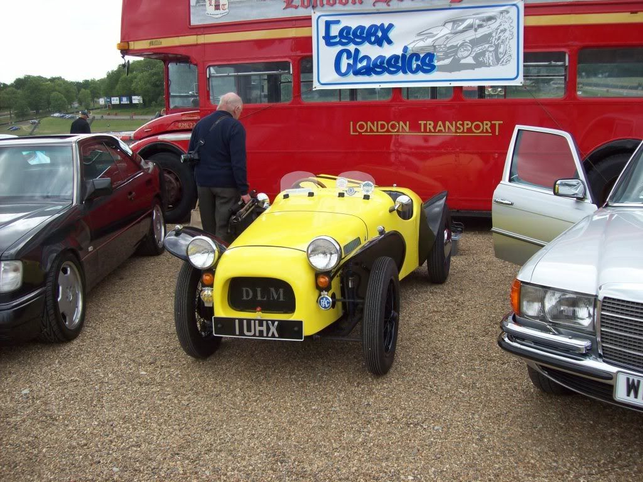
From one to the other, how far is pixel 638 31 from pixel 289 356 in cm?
585

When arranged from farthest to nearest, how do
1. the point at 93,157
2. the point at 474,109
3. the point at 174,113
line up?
the point at 174,113
the point at 474,109
the point at 93,157

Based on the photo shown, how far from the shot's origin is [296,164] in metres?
8.64

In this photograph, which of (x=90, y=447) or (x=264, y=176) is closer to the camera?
(x=90, y=447)

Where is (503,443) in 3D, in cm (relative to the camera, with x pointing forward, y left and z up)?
(317, -96, -107)

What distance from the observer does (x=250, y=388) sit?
12.8ft

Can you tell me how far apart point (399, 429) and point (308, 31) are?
626 cm

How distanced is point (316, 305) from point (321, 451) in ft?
2.94

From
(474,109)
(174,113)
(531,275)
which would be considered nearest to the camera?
(531,275)

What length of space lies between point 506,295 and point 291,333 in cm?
269

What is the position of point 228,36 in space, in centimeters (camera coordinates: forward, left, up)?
(849, 131, 290)

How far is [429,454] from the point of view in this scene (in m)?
3.09

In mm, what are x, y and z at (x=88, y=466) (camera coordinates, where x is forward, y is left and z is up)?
(3105, 1209, -1170)

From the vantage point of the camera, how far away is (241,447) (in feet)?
10.6

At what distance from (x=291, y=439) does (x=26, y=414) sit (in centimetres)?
170

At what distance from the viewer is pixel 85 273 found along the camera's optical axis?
5.14 metres

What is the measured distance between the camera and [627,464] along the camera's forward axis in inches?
116

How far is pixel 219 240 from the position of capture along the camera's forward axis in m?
4.12

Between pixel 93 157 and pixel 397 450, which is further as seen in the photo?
pixel 93 157

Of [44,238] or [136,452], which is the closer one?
[136,452]

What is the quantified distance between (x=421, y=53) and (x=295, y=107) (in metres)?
1.87

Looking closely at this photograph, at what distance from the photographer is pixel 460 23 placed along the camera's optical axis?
7.64 meters

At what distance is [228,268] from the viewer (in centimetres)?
374
